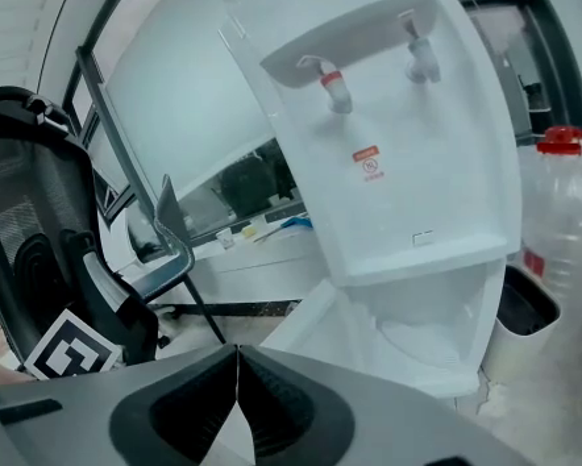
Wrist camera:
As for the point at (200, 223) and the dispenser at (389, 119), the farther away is the point at (200, 223).
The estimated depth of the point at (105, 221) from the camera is 1580 mm.
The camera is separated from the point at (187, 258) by 737 mm.
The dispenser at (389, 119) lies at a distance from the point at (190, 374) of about 321 mm.
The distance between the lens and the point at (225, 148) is 1036 mm.
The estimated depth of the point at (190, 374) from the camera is 59 mm.
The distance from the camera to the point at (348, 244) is 306 mm.
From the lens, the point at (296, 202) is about 1022 mm away.
